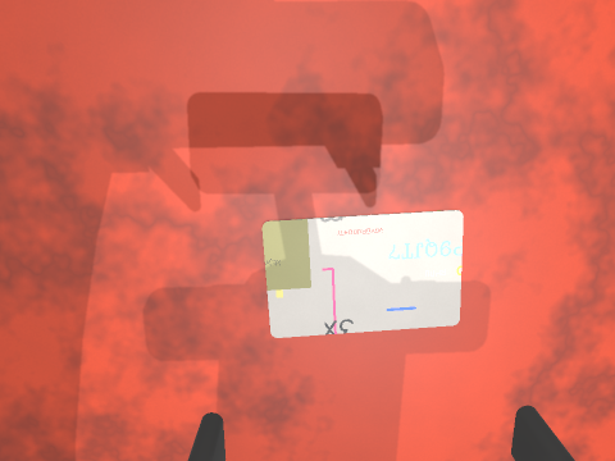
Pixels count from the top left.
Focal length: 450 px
| sensor-to-point (137, 453) distance (cm) | 21.6 |
| sensor-to-point (411, 241) distance (cm) | 19.3 |
| sensor-to-card at (363, 273) distance (cm) | 19.6 |
| sensor-to-point (32, 324) distance (cm) | 19.8 |
| sensor-to-point (570, 192) distance (cm) | 19.1 |
| sensor-to-point (146, 270) distance (cm) | 19.4 |
| point (347, 217) camera depth (cm) | 19.0 |
